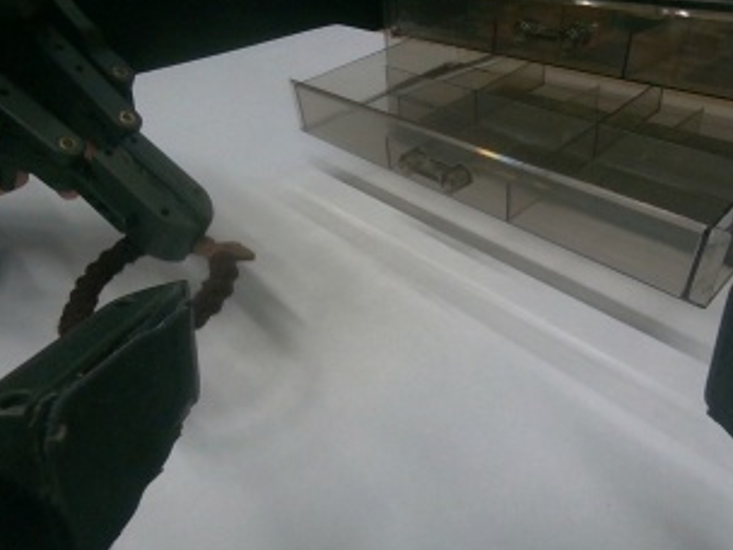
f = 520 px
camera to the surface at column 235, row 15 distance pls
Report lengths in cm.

63.6

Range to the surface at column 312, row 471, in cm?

16.5

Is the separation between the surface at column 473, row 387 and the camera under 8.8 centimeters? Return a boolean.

False

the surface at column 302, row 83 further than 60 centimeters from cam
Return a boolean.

False

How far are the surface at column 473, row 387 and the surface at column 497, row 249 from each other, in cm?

8.8

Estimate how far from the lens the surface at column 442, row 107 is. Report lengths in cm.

30.2

